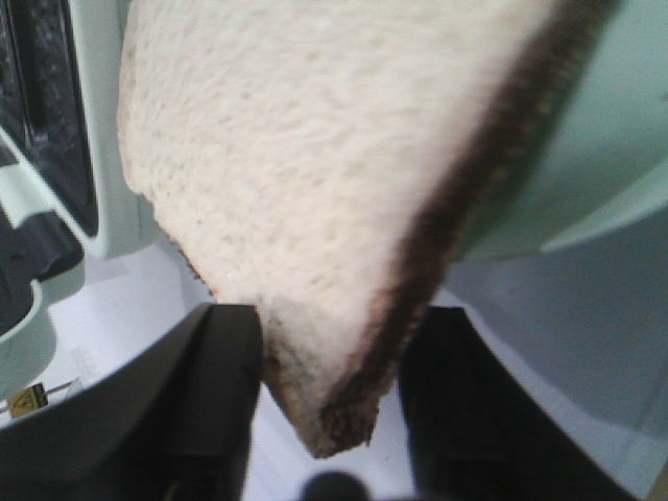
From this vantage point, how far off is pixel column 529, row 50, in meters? About 0.085 meters
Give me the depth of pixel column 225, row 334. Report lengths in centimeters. About 10.4 centimeters
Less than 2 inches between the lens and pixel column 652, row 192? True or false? False
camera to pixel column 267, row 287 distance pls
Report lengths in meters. About 0.116 meters
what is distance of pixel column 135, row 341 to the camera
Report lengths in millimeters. About 436 millimeters
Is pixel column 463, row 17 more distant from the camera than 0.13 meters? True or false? False
